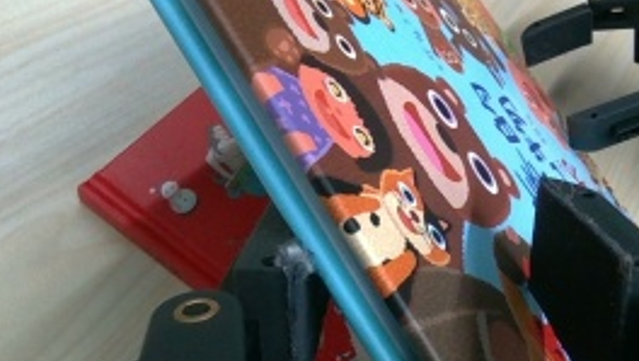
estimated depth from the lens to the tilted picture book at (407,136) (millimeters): 102
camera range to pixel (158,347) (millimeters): 64
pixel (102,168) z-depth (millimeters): 193
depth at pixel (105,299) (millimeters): 186
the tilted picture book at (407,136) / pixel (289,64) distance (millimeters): 31
